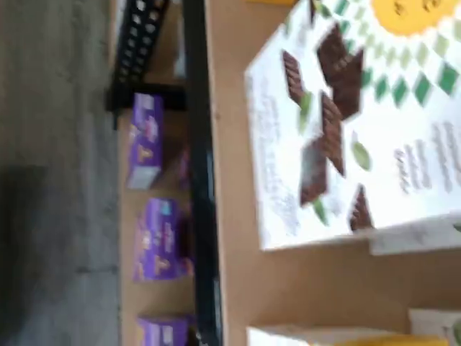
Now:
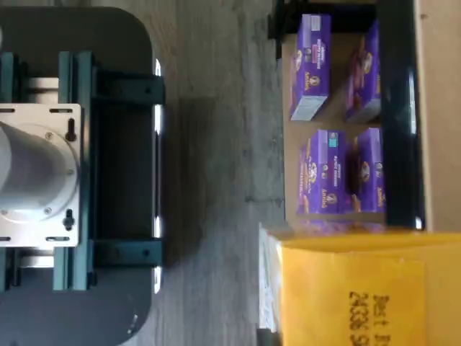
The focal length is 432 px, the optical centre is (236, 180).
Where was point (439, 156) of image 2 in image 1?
[232, 228]
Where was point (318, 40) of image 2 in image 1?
[151, 117]
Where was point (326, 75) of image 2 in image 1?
[159, 148]
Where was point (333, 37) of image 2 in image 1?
[166, 114]
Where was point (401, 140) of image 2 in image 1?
[206, 214]
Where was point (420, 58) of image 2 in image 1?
[216, 149]
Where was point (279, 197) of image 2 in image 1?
[115, 265]
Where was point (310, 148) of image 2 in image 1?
[145, 216]
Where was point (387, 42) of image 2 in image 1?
[194, 133]
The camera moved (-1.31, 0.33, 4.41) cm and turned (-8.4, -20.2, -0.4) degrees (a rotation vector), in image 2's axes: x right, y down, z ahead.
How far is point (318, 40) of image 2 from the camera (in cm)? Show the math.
Same point in image 1: (151, 117)
Lens distortion: small
Corrected for the turn = (151, 117) rotated by (8.4, 20.2, 0.4) degrees = (306, 50)
Disparity in x = 306 - 318 = -12 px
Pixels from centre = 306 - 236 = 70 px
Depth = (focal length * move right - pixels from centre * move ahead) / disparity = (432 * (-1.31) - 70 * 4.41) / (-12) = (-565.92 - 308.7) / (-12) = -874.62 / (-12) = 72.9 cm
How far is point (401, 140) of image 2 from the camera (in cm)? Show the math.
Same point in image 1: (206, 214)
Lens distortion: small
Corrected for the turn = (206, 214) rotated by (8.4, 20.2, 0.4) degrees = (362, 150)
Disparity in x = 362 - 401 = -39 px
Pixels from centre = 362 - 236 = 126 px
Depth = (focal length * move right - pixels from centre * move ahead) / disparity = (432 * (-1.31) - 126 * 4.41) / (-39) = (-565.92 - 555.66) / (-39) = -1121.58 / (-39) = 28.8 cm
